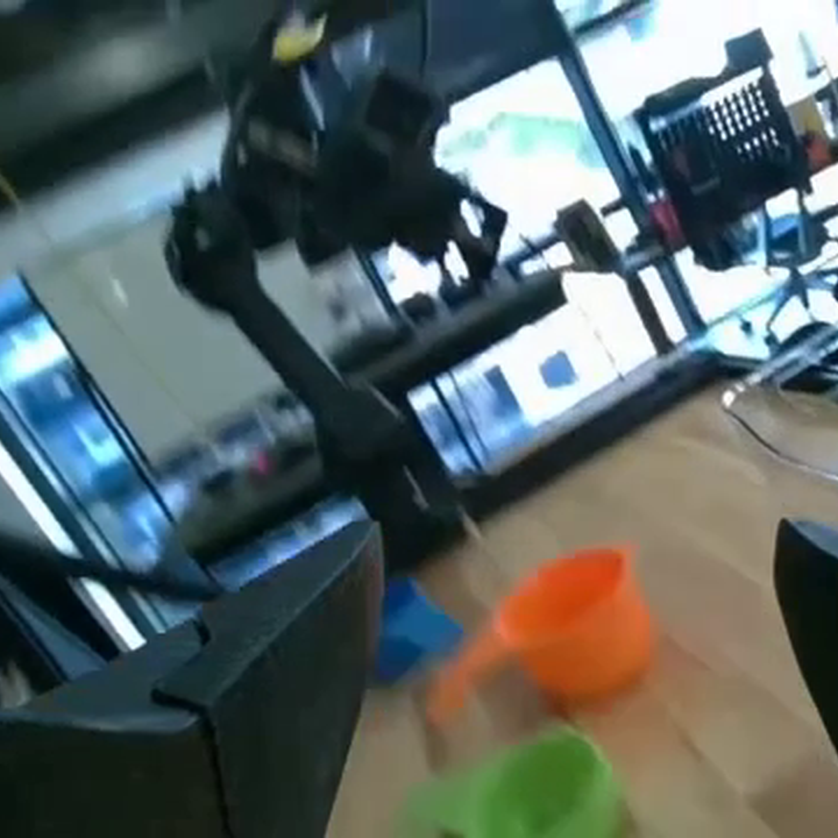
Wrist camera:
Q1. Would the fingertips undershoot the orange cup at <580, 650> if the gripper advanced 5.8 inches? (Y/N)
A1. Y

Q2. Does 6 inches of forward motion undershoot the green cup at <538, 792>, in terms of where the gripper's fingertips end up? (Y/N)
A2. Y

Q3. To put the green cup at <538, 792> at the orange cup at <580, 650>, which way in the frame must it move? Answer with up or down.
A3. up

